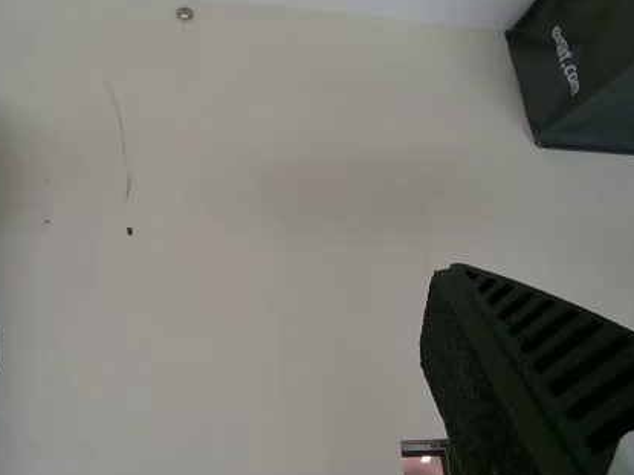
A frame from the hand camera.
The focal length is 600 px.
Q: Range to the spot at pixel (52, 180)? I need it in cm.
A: It's about 40.9 centimeters away.
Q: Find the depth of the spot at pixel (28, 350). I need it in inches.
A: Estimated at 14.3 inches.
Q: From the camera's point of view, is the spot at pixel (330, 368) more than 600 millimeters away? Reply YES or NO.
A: NO
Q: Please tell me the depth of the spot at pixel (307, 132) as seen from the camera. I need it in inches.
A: Close to 19.2 inches.
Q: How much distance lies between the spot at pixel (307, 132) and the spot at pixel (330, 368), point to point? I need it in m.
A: Approximately 0.190 meters.
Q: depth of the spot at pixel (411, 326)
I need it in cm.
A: Approximately 45.1 centimeters.
